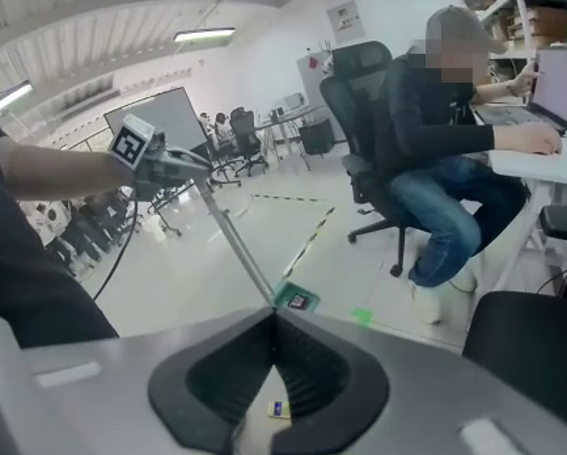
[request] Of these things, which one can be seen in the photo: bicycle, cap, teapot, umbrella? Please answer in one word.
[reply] Cap
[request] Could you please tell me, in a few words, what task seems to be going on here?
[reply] Picking something up with grippers
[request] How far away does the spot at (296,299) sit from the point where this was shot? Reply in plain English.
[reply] In camera coordinates, the spot at (296,299) has a depth of 109.9 centimetres.
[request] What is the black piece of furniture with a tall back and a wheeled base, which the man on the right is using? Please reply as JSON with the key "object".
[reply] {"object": "office chair"}
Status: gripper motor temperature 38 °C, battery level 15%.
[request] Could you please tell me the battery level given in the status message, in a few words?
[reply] 15% battery level
